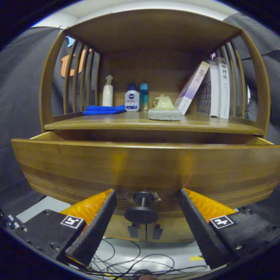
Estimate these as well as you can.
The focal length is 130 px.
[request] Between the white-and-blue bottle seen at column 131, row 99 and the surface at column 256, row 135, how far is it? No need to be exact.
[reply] 0.47 m
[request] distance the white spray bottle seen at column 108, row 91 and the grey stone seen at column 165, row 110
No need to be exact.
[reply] 0.36 m
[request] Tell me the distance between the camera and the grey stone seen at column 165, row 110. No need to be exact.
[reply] 0.24 m
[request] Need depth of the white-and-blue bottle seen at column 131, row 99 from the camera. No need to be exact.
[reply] 0.50 m
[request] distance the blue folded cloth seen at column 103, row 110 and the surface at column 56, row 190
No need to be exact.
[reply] 0.35 m
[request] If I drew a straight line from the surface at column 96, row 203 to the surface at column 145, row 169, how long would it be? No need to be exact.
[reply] 0.07 m
